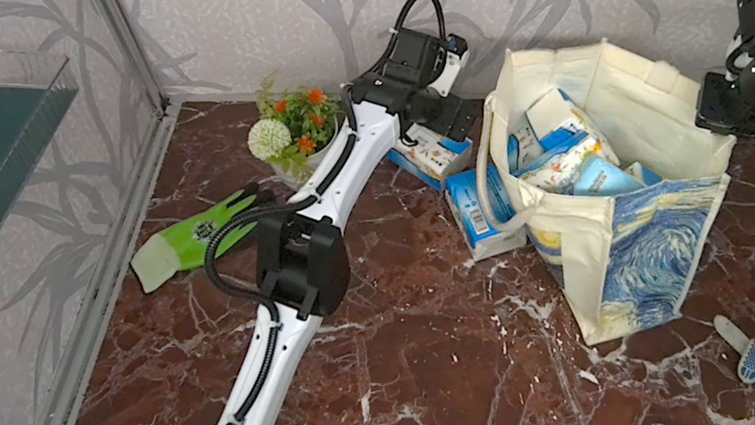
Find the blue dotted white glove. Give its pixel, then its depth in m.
(742, 344), 0.905 m
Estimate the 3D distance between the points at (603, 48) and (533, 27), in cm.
27.7
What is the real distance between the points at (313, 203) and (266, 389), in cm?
20.6
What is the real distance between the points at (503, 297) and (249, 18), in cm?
65.9
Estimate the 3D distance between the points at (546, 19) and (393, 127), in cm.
48.4
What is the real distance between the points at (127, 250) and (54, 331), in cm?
15.5
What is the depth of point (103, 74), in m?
1.10
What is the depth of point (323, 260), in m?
0.68
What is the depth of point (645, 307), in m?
0.92
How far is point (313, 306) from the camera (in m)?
0.70
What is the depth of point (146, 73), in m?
1.19
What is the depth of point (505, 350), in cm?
91.4
